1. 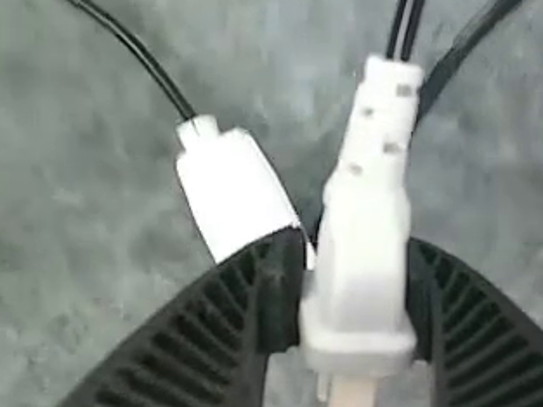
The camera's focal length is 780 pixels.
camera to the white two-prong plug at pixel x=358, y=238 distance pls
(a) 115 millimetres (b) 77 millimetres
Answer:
(a) 115 millimetres
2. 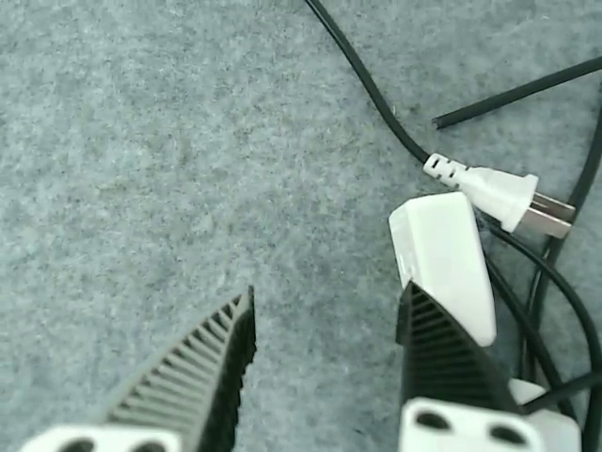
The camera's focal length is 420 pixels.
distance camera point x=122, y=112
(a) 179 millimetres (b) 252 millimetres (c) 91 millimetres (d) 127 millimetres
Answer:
(a) 179 millimetres
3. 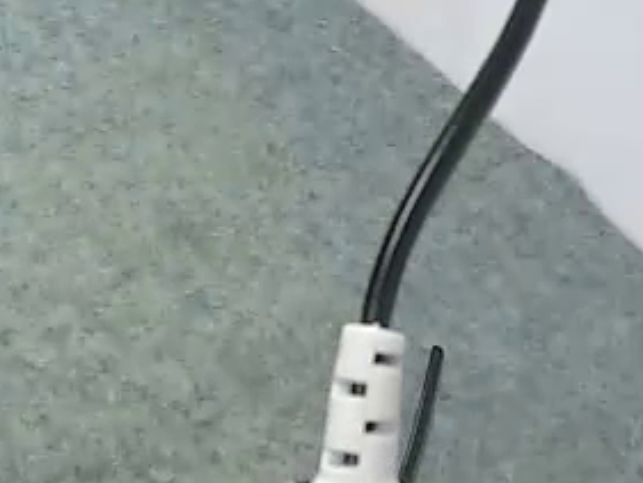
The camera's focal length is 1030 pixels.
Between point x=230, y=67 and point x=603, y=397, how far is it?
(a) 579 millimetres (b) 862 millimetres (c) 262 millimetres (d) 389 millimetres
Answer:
(c) 262 millimetres
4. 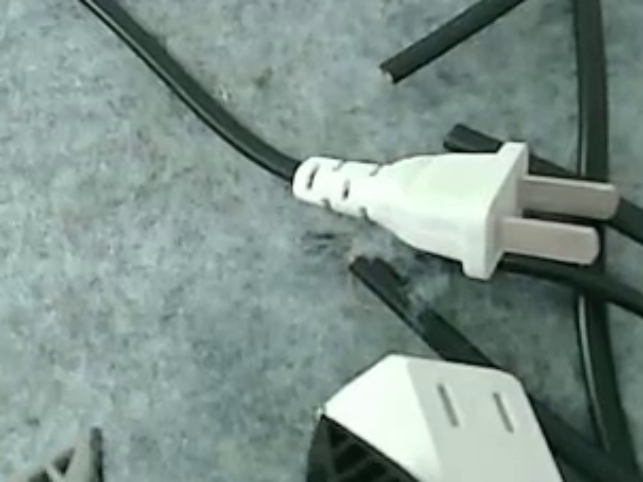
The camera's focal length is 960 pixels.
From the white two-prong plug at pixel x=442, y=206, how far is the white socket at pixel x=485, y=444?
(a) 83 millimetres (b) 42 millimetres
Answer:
(b) 42 millimetres
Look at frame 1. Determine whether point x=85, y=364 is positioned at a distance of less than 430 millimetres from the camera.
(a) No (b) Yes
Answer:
(b) Yes
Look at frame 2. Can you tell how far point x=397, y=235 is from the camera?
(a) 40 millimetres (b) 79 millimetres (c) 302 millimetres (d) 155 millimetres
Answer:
(d) 155 millimetres
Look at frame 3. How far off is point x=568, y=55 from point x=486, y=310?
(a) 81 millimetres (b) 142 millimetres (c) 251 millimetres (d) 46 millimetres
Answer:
(b) 142 millimetres
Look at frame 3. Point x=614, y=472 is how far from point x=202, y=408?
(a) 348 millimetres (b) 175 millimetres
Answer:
(b) 175 millimetres
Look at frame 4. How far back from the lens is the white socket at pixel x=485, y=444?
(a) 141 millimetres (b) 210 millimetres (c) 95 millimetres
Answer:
(a) 141 millimetres
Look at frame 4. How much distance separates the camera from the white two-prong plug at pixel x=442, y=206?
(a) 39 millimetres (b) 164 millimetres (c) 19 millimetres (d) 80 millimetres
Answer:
(b) 164 millimetres
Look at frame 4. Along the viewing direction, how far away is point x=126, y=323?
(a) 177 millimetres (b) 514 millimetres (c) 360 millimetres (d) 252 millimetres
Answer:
(a) 177 millimetres
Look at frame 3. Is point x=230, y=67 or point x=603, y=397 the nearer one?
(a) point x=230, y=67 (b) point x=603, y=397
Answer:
(b) point x=603, y=397
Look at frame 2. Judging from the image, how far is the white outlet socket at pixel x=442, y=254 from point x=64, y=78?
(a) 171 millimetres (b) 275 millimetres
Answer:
(a) 171 millimetres
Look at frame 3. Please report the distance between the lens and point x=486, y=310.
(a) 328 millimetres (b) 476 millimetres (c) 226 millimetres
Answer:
(b) 476 millimetres
